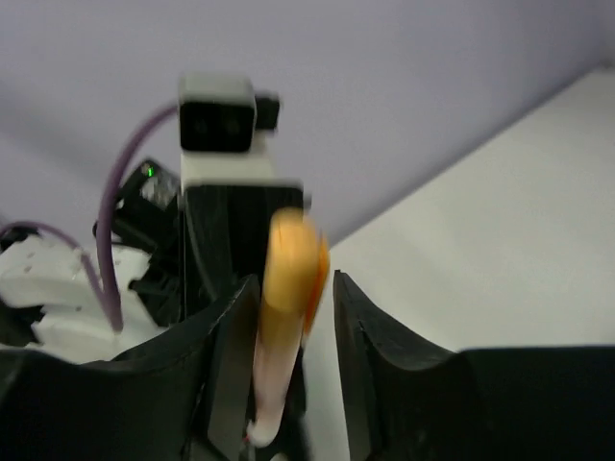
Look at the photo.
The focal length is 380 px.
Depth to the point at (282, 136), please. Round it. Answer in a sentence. The point at (282, 136) is at a depth of 64cm.
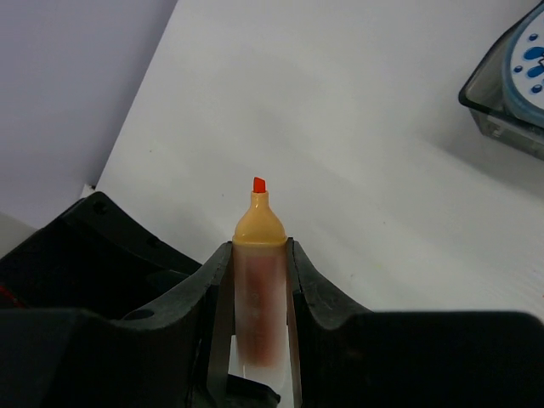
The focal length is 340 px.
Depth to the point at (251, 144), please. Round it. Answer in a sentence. The point at (251, 144) is at a depth of 35cm.
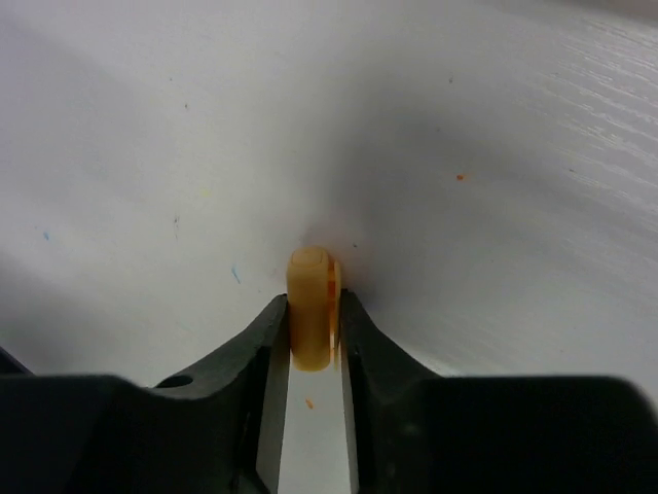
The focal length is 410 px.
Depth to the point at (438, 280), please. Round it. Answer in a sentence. The point at (438, 280) is at a depth of 13cm.
